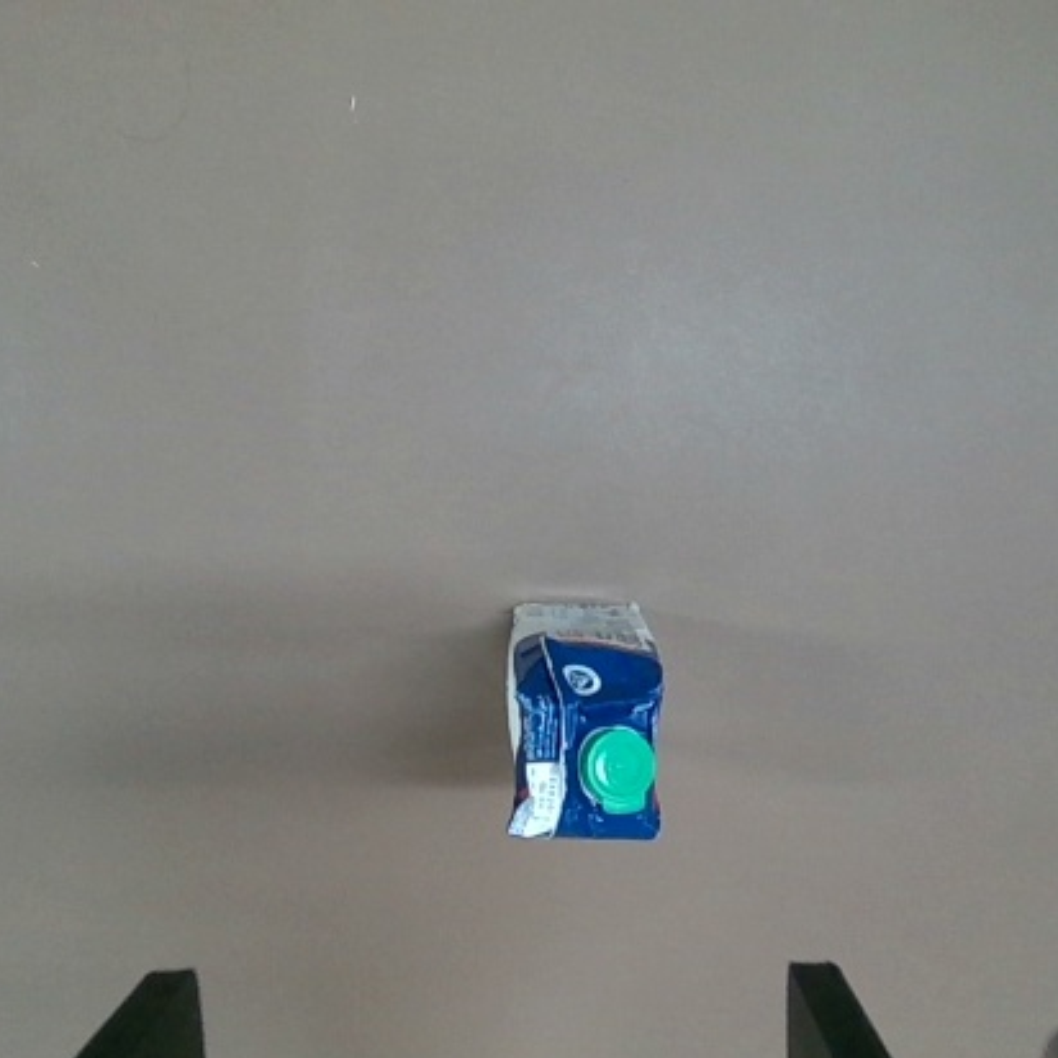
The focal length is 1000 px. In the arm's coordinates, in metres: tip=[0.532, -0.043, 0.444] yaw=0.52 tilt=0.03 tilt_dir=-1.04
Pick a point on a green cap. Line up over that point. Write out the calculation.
Green cap: pixel (615, 758)
Spot straight below the gripper: (530, 657)
Error right in the image ≈ 0.036 m
Error up in the image ≈ -0.036 m
Image right, in the arm's axes = (cos(yaw), sin(yaw)) = (cos(0.52), sin(0.52)) = (0.868, 0.497)
Image up, in the arm's axes = (-sin(yaw), cos(yaw)) = (-0.497, 0.868)
Move = error right × image right + error up × image up = 0.036 × (0.868, 0.497) + (-0.036) × (-0.497, 0.868) = (0.049, -0.013) m
Target = tip + move = (0.532, -0.043) + (0.049, -0.013) = (0.581, -0.056) m
Distance to move = √(0.049² + (-0.013)²) = 0.051 m
Already lined up (within 0.02 m)? 0.051 ≥ 0.02, so no
